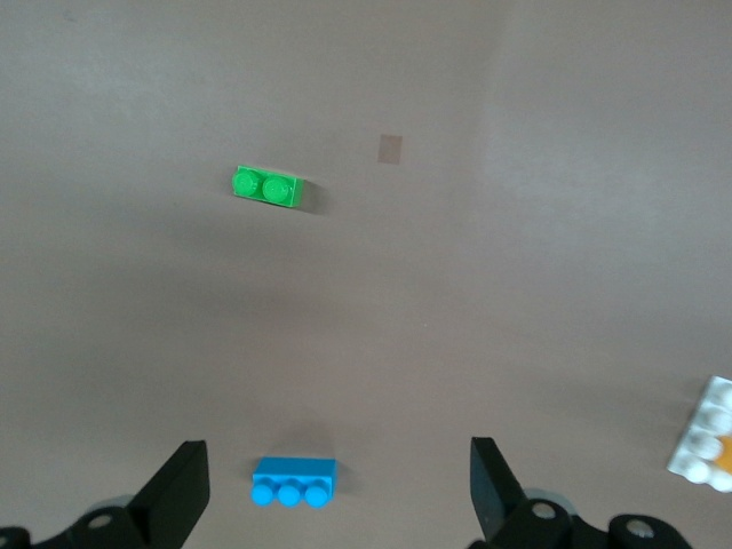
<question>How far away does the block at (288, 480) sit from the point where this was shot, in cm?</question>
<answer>53.0 cm</answer>
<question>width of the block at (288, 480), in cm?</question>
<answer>5.7 cm</answer>
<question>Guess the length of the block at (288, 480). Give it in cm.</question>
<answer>9.9 cm</answer>
